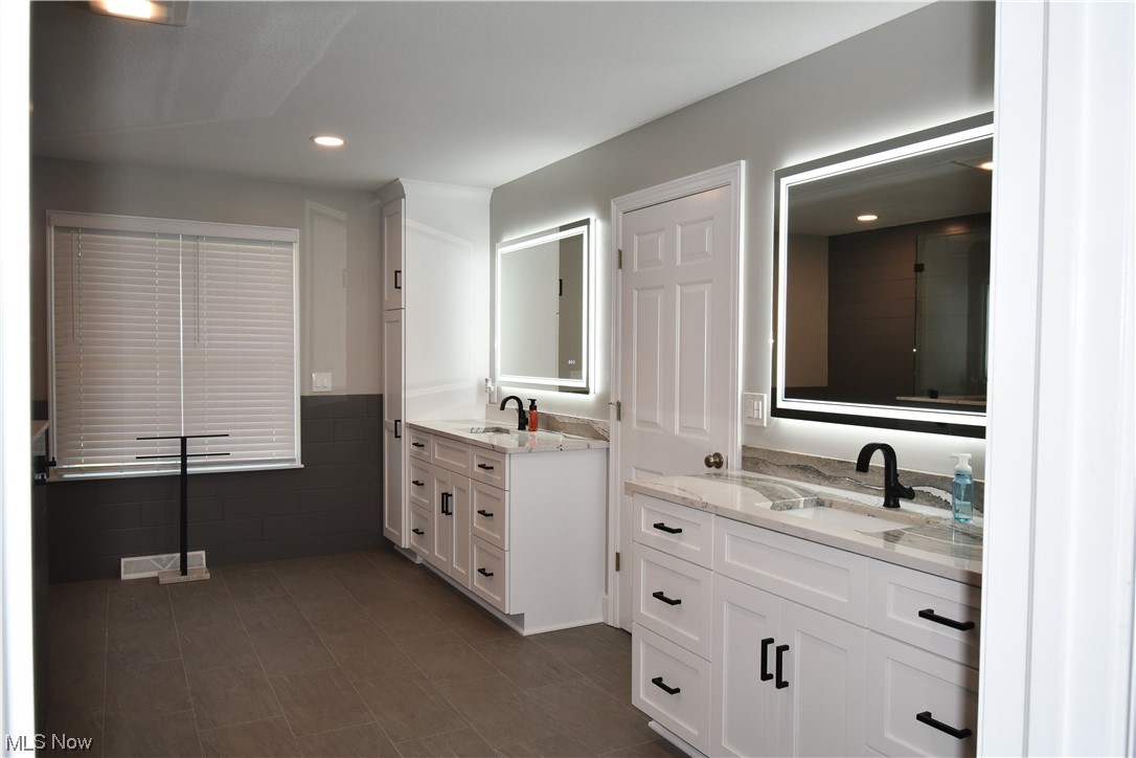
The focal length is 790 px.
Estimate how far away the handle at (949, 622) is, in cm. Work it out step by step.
Edge pixels: (918, 612), (974, 628)
Physical size ≈ 13.0 cm
Apparent size = √((974 - 918)² + (628 - 612)²) = 58 px
Depth = focal length · physical size / apparent size = 790 · 13.0 / 58 = 177.1 cm
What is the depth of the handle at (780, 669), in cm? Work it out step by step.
Edge pixels: (782, 644), (781, 689)
Physical size ≈ 12.3 cm
Apparent size = √((782 - 781)² + (689 - 644)²) = 45 px
Depth = focal length · physical size / apparent size = 790 · 12.3 / 45 = 215.9 cm
